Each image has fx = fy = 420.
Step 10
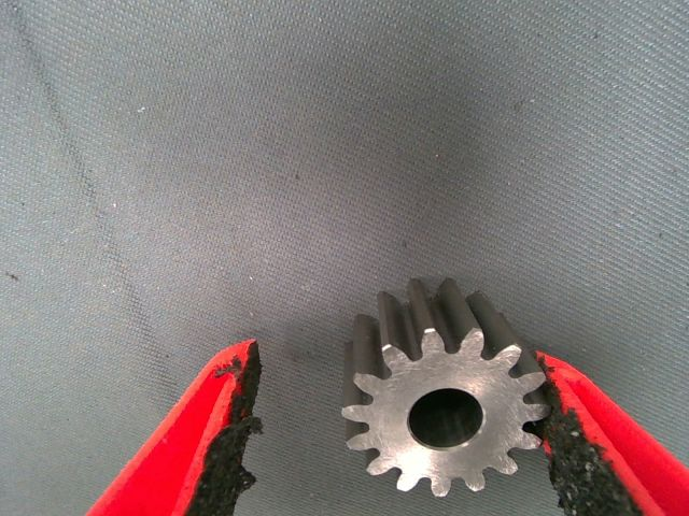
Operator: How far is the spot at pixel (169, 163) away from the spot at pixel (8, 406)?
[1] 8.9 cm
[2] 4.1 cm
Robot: [1] 8.9 cm
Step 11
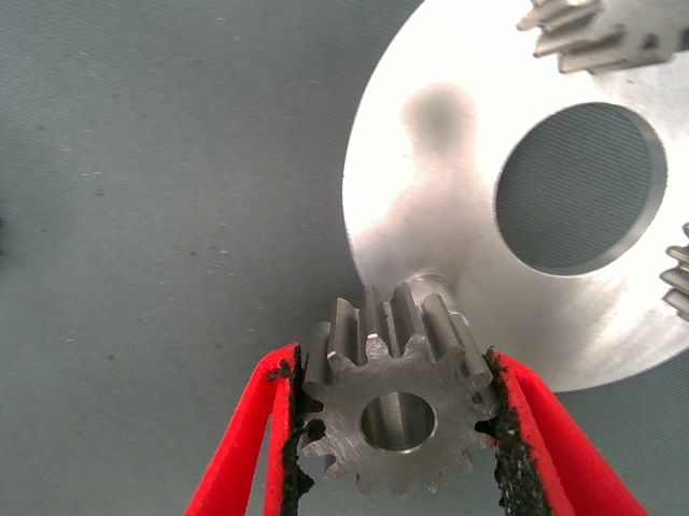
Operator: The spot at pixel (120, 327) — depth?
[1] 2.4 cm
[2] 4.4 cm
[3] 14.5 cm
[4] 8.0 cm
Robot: [3] 14.5 cm
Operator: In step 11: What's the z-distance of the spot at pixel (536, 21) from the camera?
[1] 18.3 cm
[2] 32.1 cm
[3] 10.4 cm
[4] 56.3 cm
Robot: [3] 10.4 cm
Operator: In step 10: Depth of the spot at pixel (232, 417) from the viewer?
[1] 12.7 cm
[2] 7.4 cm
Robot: [2] 7.4 cm
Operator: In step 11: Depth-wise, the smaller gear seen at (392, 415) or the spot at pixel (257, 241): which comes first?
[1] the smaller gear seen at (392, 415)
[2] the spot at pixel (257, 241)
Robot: [1] the smaller gear seen at (392, 415)
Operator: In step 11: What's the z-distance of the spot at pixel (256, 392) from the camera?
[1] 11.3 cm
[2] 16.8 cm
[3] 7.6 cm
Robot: [3] 7.6 cm
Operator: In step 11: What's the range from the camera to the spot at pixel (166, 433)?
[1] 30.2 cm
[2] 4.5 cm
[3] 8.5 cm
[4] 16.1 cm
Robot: [4] 16.1 cm
